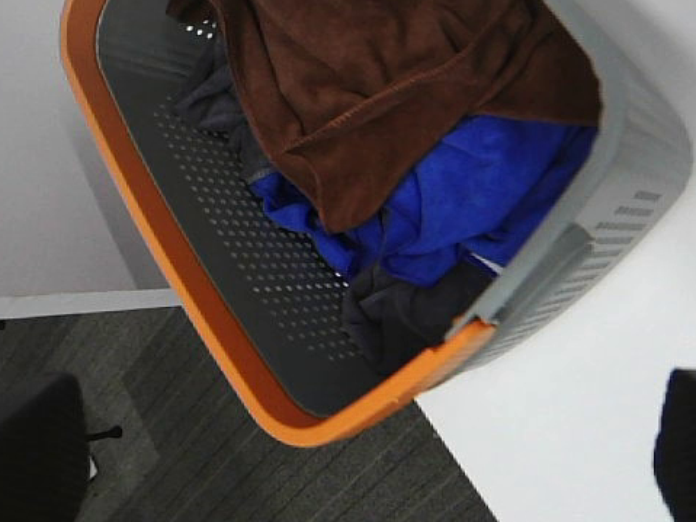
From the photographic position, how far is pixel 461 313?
17.58 inches

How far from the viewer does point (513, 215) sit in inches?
16.68

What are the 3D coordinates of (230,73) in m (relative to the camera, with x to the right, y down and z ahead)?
(-0.091, -0.145, 0.553)

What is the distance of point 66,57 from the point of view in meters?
0.504

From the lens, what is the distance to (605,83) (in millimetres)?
275

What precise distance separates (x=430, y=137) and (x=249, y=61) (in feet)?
0.498

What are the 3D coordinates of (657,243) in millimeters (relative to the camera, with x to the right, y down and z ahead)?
(195, -11, 447)

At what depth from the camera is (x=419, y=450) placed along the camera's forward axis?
54.68 inches

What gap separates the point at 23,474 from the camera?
0.337 ft

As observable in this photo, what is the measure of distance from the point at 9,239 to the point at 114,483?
64.66 inches

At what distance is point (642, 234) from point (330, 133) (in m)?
0.202

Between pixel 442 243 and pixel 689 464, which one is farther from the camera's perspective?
pixel 442 243

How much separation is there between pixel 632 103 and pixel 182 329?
1.605 m

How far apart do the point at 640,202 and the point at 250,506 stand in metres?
1.472

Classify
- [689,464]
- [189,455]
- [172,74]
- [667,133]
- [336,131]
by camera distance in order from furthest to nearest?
[189,455], [172,74], [336,131], [667,133], [689,464]

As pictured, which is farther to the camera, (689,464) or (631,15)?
(631,15)

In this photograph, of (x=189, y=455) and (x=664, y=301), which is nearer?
(x=664, y=301)

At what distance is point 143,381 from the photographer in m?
1.903

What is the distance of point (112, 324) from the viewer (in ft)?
6.527

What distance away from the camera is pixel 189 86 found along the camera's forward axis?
559mm

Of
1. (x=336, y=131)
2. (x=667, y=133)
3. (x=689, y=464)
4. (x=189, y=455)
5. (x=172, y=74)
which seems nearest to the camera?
(x=689, y=464)

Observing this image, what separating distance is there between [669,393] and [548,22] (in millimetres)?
355

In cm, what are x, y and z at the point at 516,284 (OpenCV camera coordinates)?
(7.1, 1.0, 29.9)
